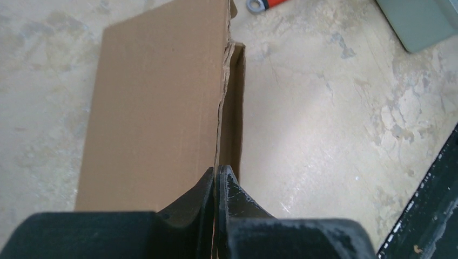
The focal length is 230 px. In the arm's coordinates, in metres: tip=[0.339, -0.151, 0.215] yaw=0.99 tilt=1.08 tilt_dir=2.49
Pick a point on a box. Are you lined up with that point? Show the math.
Box: at (164, 128)
Where the gripper would land if lowered vertically: (206, 179)
Offset right in the picture: about -0.046 m
Offset up in the picture: about 0.041 m
Picture right, in the arm's axes = (cos(yaw), sin(yaw)) = (cos(0.99), sin(0.99)) = (0.549, 0.836)
Picture up, in the arm's axes = (-sin(yaw), cos(yaw)) = (-0.836, 0.549)
Move = offset right * picture right + offset up * picture up = -0.046 * (0.549, 0.836) + 0.041 * (-0.836, 0.549) = (-0.060, -0.016) m
Goal = tip + move = (0.339, -0.151) + (-0.060, -0.016) = (0.279, -0.167) m
Length of the move = sqrt((-0.060)^2 + (-0.016)^2) = 0.062 m
Lined up (within 0.02 m)? 0.062 >= 0.02, so no
